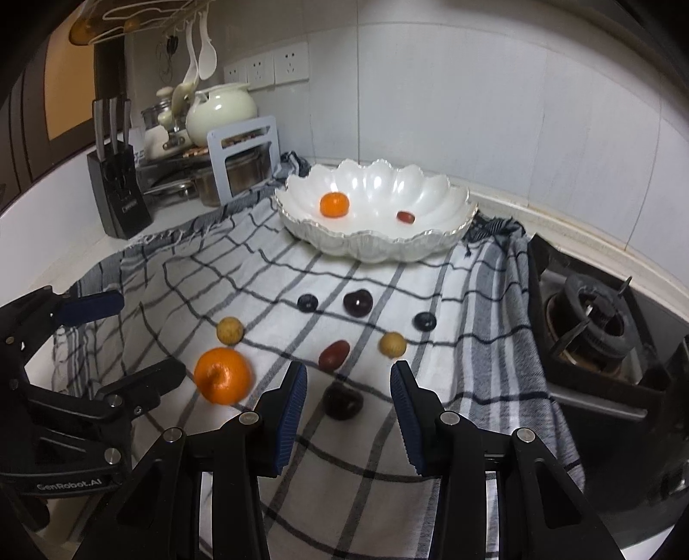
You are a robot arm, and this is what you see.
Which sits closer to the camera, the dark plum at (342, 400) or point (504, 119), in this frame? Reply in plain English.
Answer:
The dark plum at (342, 400) is the nearer one.
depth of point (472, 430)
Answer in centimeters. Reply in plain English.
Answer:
Depth: 6.7 cm.
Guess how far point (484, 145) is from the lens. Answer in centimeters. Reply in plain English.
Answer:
Roughly 36.2 cm from the viewpoint.
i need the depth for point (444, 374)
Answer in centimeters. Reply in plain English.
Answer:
Somewhere near 21.2 cm.
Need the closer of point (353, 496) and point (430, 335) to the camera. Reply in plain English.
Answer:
Point (353, 496) is closer.
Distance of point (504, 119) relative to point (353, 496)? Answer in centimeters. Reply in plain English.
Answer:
That's roughly 52.7 cm.
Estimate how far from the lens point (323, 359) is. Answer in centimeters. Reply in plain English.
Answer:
Roughly 21.6 cm from the viewpoint.
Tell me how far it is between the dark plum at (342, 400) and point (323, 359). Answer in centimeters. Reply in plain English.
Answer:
Approximately 4.7 cm.
